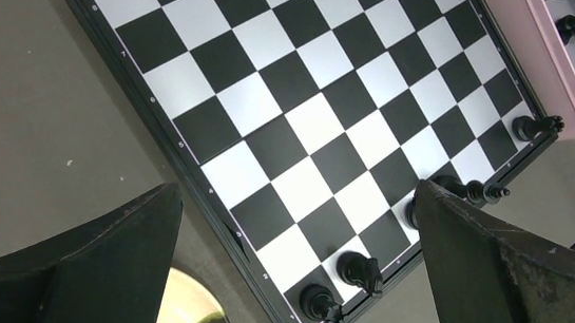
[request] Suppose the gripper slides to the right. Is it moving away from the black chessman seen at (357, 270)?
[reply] no
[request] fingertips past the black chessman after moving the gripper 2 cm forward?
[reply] no
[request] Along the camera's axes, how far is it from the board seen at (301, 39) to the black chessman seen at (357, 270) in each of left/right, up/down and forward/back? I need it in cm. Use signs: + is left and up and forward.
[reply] -4, -17, -3
